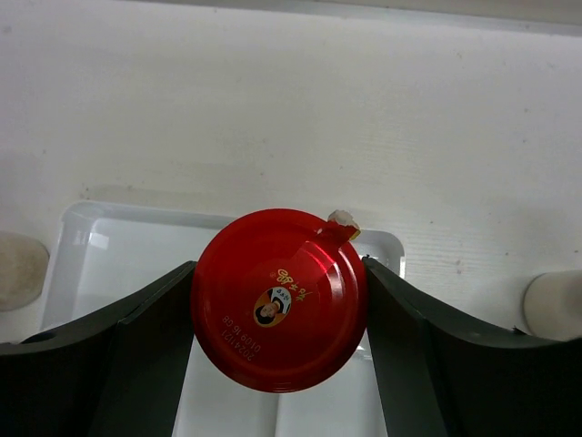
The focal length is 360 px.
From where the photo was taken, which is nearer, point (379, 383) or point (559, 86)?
point (379, 383)

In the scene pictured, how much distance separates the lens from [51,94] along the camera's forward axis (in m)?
0.346

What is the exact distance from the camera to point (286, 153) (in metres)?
0.331

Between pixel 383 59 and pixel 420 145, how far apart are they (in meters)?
0.096

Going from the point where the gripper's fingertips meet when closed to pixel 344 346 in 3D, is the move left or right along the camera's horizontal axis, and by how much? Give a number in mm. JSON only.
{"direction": "right", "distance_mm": 23}

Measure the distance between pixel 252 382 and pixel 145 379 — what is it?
0.042 meters

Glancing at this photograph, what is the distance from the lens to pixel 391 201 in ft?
1.054

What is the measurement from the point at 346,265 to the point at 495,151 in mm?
278

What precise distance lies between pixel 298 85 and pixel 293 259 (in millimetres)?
264

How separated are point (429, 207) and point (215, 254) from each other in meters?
0.243

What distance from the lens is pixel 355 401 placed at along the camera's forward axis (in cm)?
28.3

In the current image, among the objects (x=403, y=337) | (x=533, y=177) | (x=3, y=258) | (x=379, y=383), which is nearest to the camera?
(x=403, y=337)

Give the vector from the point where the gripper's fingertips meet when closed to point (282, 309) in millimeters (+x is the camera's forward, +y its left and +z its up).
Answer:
(-25, -1, -11)

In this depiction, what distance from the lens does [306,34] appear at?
14.14 inches

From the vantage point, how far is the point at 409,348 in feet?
0.274

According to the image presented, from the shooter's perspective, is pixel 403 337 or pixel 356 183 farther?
pixel 356 183

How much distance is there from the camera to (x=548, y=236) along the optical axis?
12.38 inches

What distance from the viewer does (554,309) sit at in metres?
0.266

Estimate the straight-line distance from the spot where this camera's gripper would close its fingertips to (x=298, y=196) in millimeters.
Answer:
179

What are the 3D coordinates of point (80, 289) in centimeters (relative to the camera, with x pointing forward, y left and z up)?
(30.1, 18.0, -5.8)

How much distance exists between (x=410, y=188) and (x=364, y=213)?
49 millimetres

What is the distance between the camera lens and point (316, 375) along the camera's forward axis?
122 mm

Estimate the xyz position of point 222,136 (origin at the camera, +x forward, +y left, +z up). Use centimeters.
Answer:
(33.5, 6.6, 8.0)

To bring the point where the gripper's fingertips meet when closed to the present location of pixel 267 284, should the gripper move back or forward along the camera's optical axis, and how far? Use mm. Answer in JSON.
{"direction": "back", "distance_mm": 23}

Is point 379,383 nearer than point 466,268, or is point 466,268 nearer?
point 379,383

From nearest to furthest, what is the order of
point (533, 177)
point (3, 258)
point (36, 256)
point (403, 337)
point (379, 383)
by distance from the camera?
point (403, 337) < point (379, 383) < point (3, 258) < point (36, 256) < point (533, 177)

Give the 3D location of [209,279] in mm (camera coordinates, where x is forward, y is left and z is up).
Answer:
(129, 30, -21)
